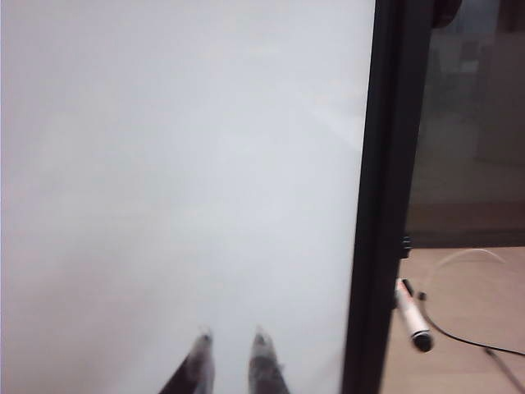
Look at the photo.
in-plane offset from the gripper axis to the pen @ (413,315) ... 12.6 cm right; 16.4 cm down.
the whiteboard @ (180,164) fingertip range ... 22.4 cm.
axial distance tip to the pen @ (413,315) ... 15.2 cm.
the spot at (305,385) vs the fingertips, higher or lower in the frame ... Lower.
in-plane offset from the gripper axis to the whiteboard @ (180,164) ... 6.5 cm left; 5.4 cm down.
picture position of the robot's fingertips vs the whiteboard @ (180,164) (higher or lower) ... Lower.
